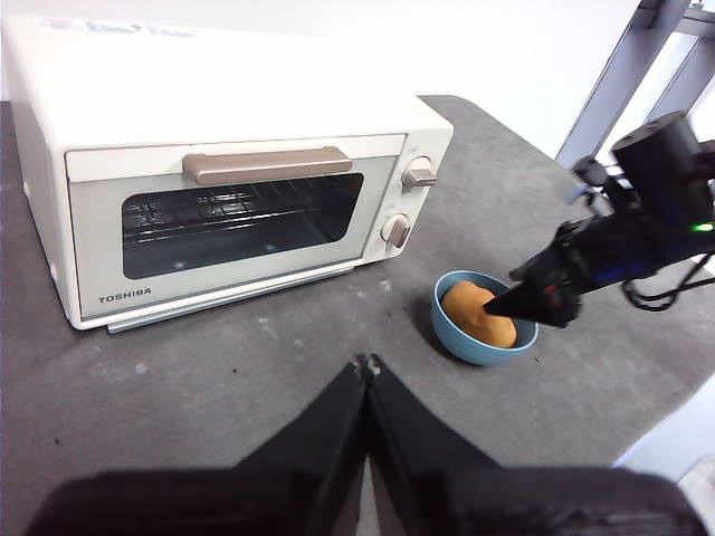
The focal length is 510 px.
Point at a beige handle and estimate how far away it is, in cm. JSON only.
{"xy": [212, 170], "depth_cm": 36.3}
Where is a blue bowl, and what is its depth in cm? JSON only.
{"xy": [465, 346], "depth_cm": 53.2}
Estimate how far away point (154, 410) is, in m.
0.42
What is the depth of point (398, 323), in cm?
58.3
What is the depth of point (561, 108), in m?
1.62
